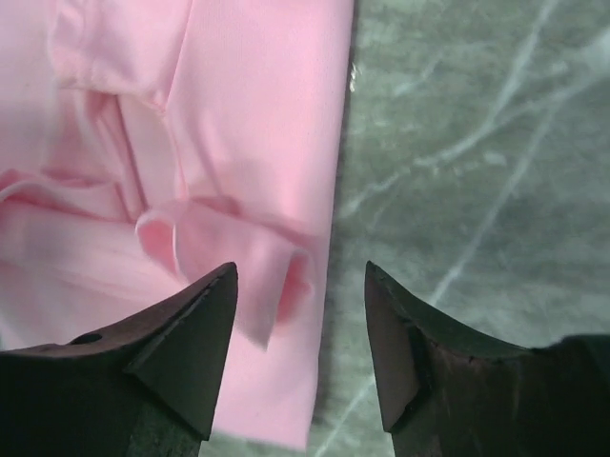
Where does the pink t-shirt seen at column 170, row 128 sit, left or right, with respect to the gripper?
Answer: Left.
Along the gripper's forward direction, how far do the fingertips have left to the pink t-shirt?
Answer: 7.0cm.
